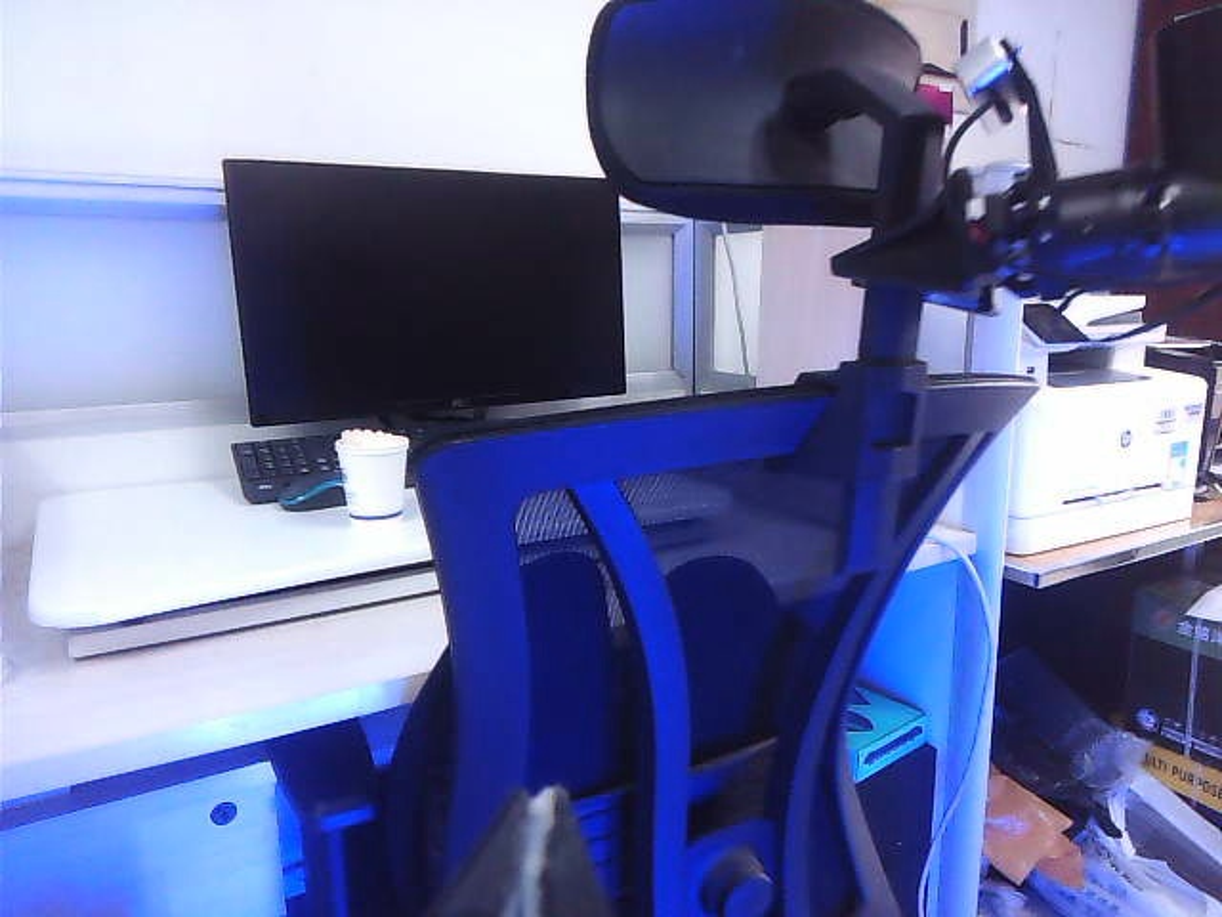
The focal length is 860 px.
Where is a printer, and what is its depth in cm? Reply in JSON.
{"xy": [1108, 449], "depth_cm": 126.6}
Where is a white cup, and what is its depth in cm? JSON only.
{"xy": [373, 474], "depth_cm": 93.1}
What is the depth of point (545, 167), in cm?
137.9
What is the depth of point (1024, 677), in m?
1.599
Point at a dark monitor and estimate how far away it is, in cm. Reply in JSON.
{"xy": [419, 287], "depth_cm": 120.5}
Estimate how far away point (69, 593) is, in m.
0.750
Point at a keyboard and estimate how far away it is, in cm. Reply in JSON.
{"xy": [287, 463], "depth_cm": 110.8}
